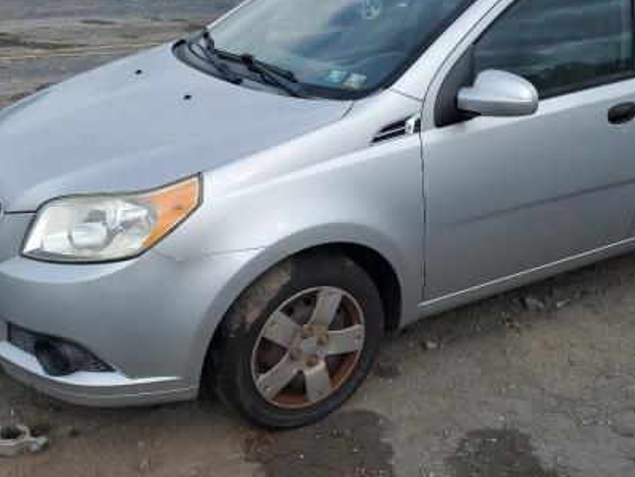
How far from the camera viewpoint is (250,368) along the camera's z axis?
119 inches

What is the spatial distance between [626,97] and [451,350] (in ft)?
4.48

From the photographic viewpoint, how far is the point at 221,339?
2952 mm

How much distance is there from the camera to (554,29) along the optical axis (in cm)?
356

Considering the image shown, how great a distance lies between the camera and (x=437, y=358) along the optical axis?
149 inches

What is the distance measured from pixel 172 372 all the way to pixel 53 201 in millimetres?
678

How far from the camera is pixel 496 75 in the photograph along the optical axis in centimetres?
316

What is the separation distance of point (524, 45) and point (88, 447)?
229 centimetres

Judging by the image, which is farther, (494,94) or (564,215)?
(564,215)

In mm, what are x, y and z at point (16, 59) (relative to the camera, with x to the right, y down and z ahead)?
(-3511, -2096, 10215)

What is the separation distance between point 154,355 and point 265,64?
138cm

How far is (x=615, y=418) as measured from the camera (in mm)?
3368

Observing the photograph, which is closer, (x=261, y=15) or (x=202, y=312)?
(x=202, y=312)

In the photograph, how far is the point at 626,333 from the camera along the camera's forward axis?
13.2ft

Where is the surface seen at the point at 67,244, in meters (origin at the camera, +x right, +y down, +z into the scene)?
(-0.80, 0.02, 2.82)

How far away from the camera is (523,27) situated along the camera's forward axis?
3460mm

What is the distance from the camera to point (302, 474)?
3.04 meters

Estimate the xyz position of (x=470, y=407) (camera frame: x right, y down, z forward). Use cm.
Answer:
(61, 67, 343)

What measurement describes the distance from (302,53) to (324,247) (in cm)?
98

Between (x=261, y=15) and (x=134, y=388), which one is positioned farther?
(x=261, y=15)

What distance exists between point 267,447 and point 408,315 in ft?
2.42
